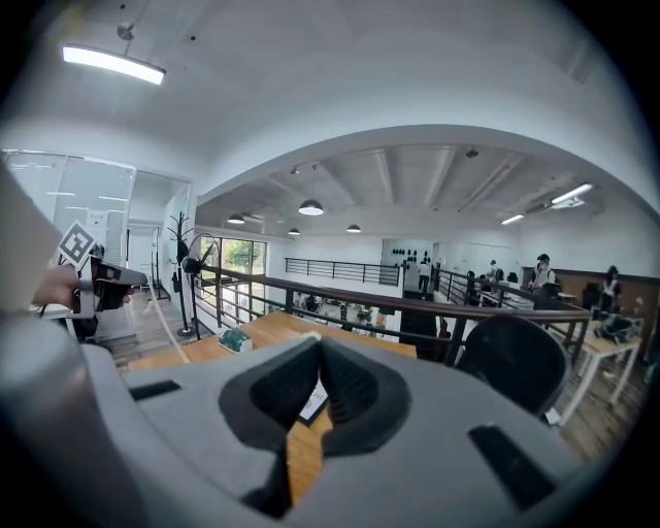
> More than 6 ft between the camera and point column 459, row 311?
nope
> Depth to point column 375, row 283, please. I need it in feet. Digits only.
20.3
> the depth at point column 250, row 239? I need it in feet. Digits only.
20.8
